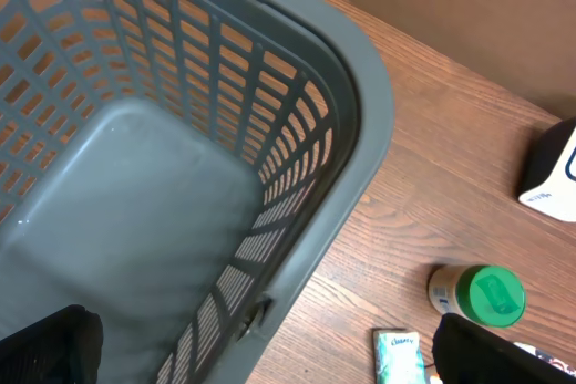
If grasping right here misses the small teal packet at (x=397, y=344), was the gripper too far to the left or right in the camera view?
Left
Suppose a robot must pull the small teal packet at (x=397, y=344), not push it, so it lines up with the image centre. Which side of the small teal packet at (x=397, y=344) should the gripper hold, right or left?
Left
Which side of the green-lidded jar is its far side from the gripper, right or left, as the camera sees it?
Right
